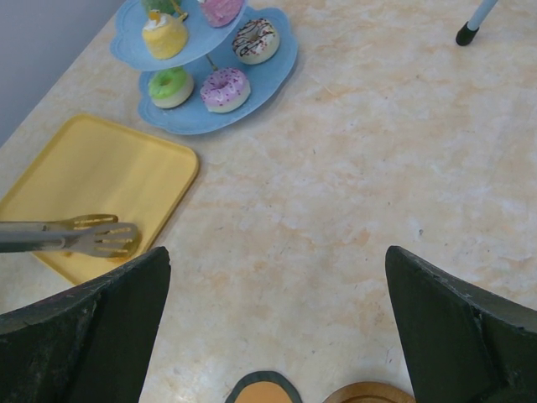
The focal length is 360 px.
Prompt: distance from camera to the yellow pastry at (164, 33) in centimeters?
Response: About 43.3 centimetres

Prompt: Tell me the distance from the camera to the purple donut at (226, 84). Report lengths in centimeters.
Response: About 49.1 centimetres

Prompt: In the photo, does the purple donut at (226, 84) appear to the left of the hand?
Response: Yes

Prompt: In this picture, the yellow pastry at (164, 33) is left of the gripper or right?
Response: Left

